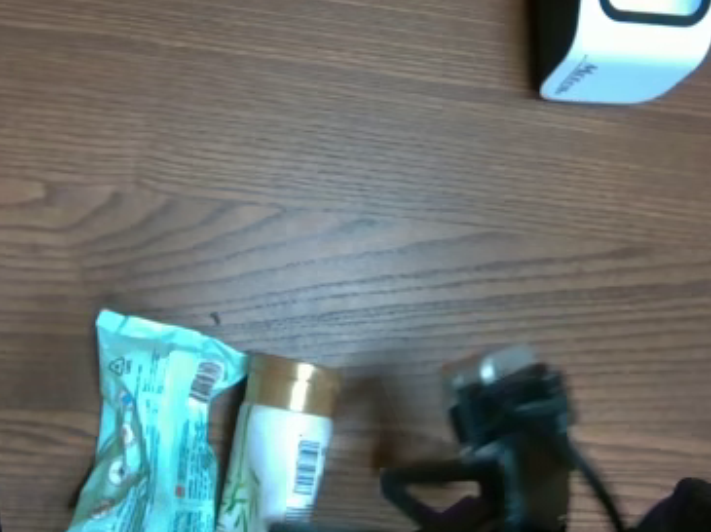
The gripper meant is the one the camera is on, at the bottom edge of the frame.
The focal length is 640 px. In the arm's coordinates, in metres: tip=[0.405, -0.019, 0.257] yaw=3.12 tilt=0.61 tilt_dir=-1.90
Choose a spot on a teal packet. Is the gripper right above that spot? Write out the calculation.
Teal packet: pixel (150, 418)
Going straight down, the gripper lands at: (221, 410)
Error right in the image ≈ -0.036 m
Error up in the image ≈ -0.002 m
Image right, in the arm's axes = (cos(yaw), sin(yaw)) = (cos(3.12), sin(3.12)) = (-1.000, 0.022)
Image up, in the arm's axes = (-sin(yaw), cos(yaw)) = (-0.022, -1.000)
Move = error right × image right + error up × image up = -0.036 × (-1.000, 0.022) + (-0.002) × (-0.022, -1.000) = (0.036, 0.001) m
New position = tip + move = (0.405, -0.019) + (0.036, 0.001) = (0.441, -0.018) m
Distance to move = √(0.036² + 0.001²) = 0.036 m
Lined up (within 0.02 m)? 0.036 ≥ 0.02, so no
